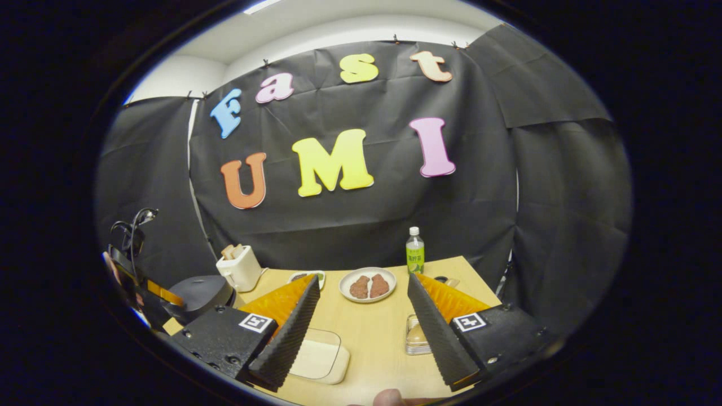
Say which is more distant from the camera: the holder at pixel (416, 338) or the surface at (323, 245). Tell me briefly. Farther: the surface at (323, 245)
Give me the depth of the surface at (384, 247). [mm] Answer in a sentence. I'd say 828 mm.
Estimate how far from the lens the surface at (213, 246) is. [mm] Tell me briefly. 845 mm.
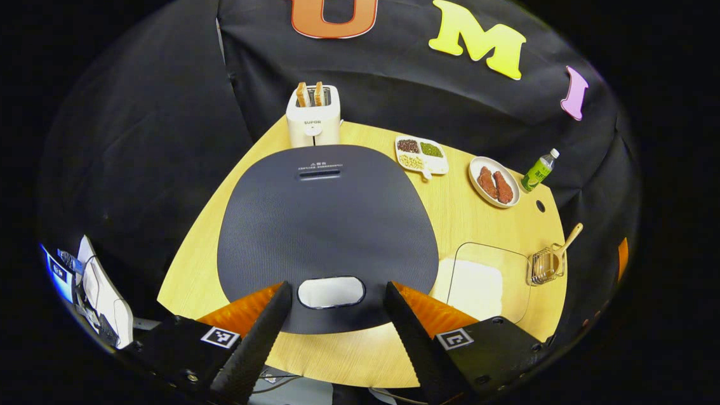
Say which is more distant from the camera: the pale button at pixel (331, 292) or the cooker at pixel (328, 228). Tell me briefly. Farther: the cooker
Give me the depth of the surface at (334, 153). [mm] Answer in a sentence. I'd say 224 mm.
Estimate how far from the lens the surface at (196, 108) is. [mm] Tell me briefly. 458 mm.
